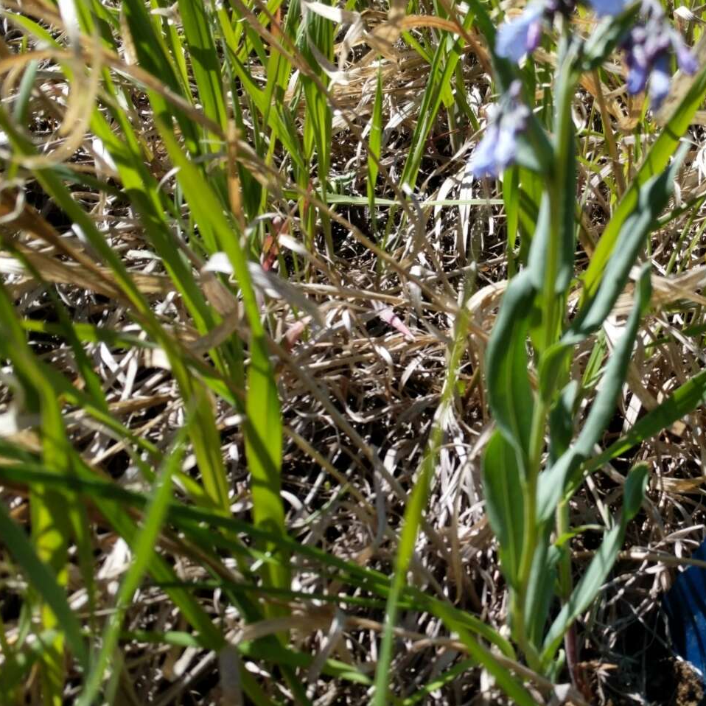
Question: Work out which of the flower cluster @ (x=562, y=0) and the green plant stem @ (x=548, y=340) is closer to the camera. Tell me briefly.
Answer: The flower cluster, by the look of it.

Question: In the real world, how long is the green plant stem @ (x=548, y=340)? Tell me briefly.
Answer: I make the green plant stem @ (x=548, y=340) about 17.4 centimeters.

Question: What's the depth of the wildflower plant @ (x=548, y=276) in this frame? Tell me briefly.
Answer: It's roughly 32.4 centimeters from the lens.

